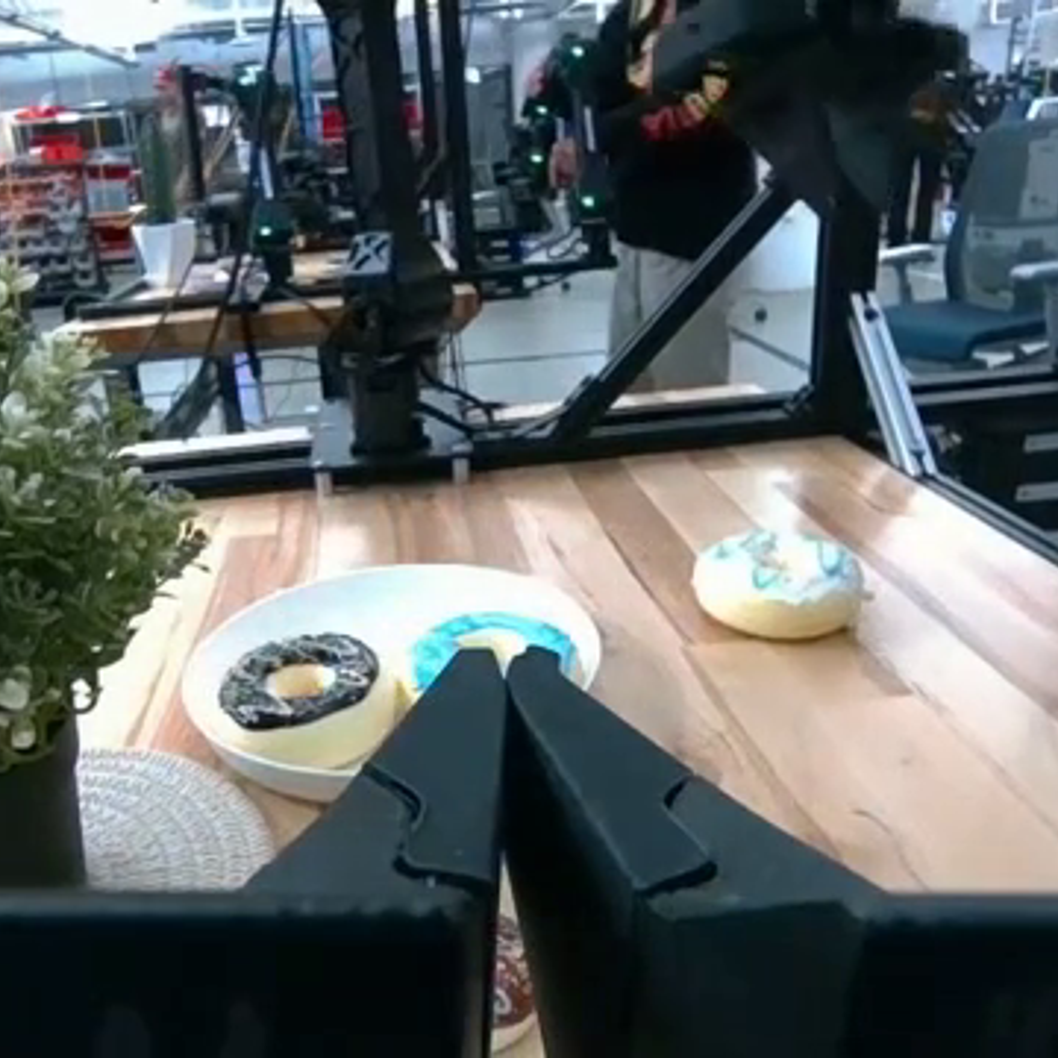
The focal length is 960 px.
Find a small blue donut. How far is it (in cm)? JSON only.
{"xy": [492, 621], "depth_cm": 44.9}
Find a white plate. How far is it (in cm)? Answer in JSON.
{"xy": [380, 603], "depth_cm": 53.1}
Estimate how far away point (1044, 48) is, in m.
3.136
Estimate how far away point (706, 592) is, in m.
0.503
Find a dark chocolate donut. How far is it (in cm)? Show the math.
Position in the image: (336, 650)
Endpoints: (223, 699), (377, 661)
Size in the image = sqrt((377 - 223)**2 + (699 - 661)**2) = 159 px
Actual size ~ 6.8 cm
Distance = focal length * actual size / size in the image = 960 * 6.8 / 159 = 41.1 cm
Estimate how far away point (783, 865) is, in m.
0.061
